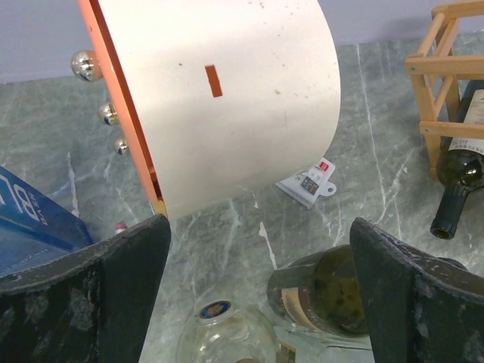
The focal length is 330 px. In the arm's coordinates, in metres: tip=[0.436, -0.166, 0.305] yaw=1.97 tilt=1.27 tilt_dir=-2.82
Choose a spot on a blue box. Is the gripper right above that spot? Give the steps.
Blue box: at (15, 231)
Spot straight below the gripper: (212, 279)
Gap right in the picture ≈ -0.143 m
Gap up in the picture ≈ 0.008 m
Picture right, in the arm's axes = (cos(yaw), sin(yaw)) = (cos(1.97), sin(1.97)) = (-0.389, 0.921)
Picture up, in the arm's axes = (-sin(yaw), cos(yaw)) = (-0.921, -0.389)
Move = gap right × picture right + gap up × picture up = -0.143 × (-0.389, 0.921) + 0.008 × (-0.921, -0.389) = (0.048, -0.135) m
New position = tip + move = (0.436, -0.166) + (0.048, -0.135) = (0.484, -0.301) m
Length of the move = √(0.048² + (-0.135)²) = 0.143 m
Lined up (within 0.02 m)? 0.143 ≥ 0.02, so no
